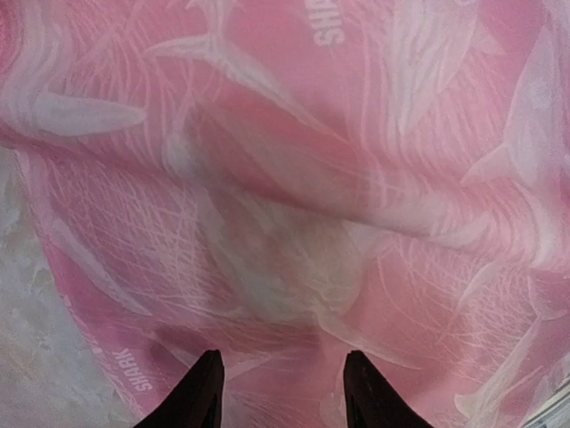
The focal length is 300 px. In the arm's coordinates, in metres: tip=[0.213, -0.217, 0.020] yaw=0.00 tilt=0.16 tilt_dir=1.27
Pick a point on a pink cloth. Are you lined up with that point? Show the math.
Pink cloth: pixel (286, 185)
Where the gripper would land: (281, 338)
Offset right in the image ≈ 0.001 m
Offset up in the image ≈ 0.058 m
Image right, in the arm's axes = (cos(yaw), sin(yaw)) = (cos(0.00), sin(0.00)) = (1.000, 0.000)
Image up, in the arm's axes = (-sin(yaw), cos(yaw)) = (0.000, 1.000)
Move = offset right × image right + offset up × image up = 0.001 × (1.000, 0.000) + 0.058 × (0.000, 1.000) = (0.001, 0.058) m
Target = tip + move = (0.213, -0.217) + (0.001, 0.058) = (0.214, -0.159) m
Distance to move = √(0.001² + 0.058²) = 0.058 m
Lined up (within 0.02 m)? 0.058 ≥ 0.02, so no
